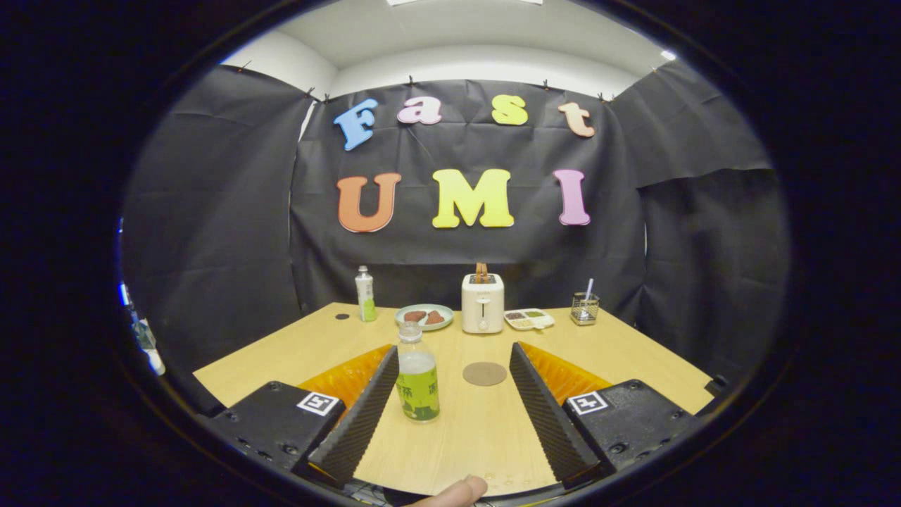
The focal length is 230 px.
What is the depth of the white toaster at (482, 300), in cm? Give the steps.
True size: about 11.8 cm
Edges: (461, 301), (503, 300)
Size in the image = sqrt((503 - 461)^2 + (301 - 300)^2) = 42 px
Distance from the camera = focal length * true size / size in the image = 230 * 11.8 / 42 = 64.6 cm
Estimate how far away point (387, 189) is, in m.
0.942
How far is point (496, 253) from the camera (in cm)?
93.6
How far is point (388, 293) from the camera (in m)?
0.949
